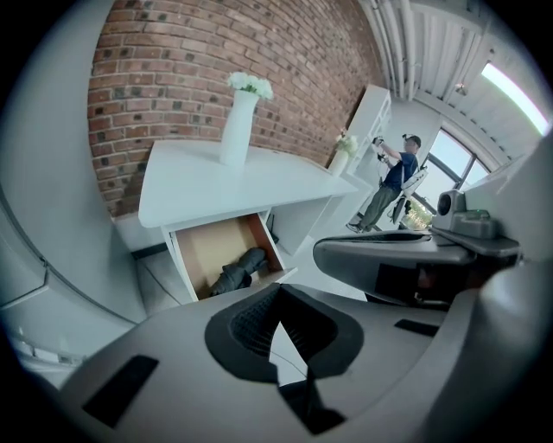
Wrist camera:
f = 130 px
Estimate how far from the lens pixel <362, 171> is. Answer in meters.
2.140 m

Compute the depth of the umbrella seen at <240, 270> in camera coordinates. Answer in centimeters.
35.6 cm

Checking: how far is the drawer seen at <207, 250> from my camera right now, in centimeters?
41.4 cm

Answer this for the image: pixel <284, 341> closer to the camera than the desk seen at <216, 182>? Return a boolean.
false

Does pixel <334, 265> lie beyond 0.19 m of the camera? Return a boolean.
false

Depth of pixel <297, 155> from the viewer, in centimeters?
120.8 cm

